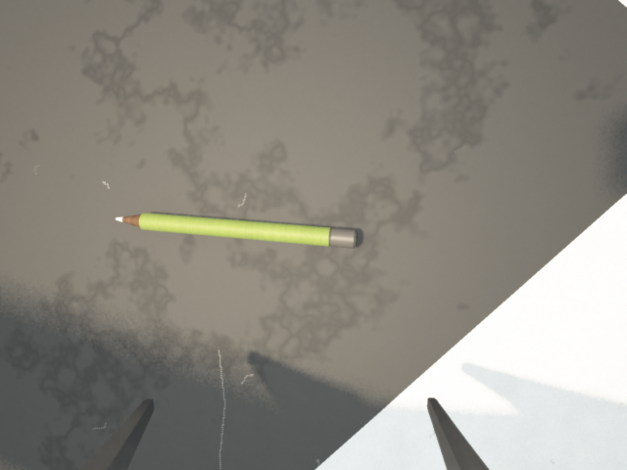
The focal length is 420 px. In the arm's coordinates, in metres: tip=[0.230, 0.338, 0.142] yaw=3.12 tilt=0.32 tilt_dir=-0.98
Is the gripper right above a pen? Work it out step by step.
Pen: pixel (245, 229)
Where the gripper would land: (315, 356)
Offset right in the picture ≈ -0.032 m
Offset up in the picture ≈ 0.062 m
Picture right, in the arm's axes = (cos(yaw), sin(yaw)) = (cos(3.12), sin(3.12)) = (-1.000, 0.022)
Picture up, in the arm's axes = (-sin(yaw), cos(yaw)) = (-0.022, -1.000)
Move = offset right * picture right + offset up * picture up = -0.032 * (-1.000, 0.022) + 0.062 * (-0.022, -1.000) = (0.031, -0.063) m
Goal = tip + move = (0.230, 0.338) + (0.031, -0.063) = (0.261, 0.275) m
Length of the move = sqrt(0.031^2 + (-0.063)^2) = 0.070 m
Lined up (within 0.02 m)? 0.070 >= 0.02, so no
